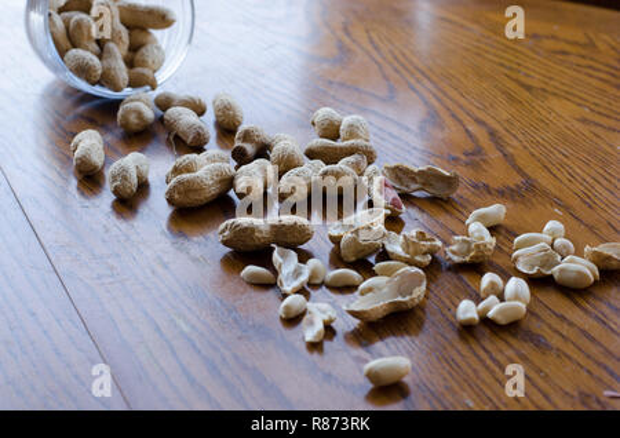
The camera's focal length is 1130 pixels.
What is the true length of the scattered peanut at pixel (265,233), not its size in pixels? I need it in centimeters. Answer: around 4.1 cm
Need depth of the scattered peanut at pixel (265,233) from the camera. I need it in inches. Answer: The depth is 19.7 in.
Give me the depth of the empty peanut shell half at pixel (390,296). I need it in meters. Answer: Approximately 0.465 m.
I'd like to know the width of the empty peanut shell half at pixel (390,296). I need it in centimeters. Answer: It measures about 1.2 cm.
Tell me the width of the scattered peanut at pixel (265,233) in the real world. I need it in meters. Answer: Probably around 0.012 m.
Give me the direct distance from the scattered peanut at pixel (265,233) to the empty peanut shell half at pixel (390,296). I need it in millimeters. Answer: I'd say 68 mm.
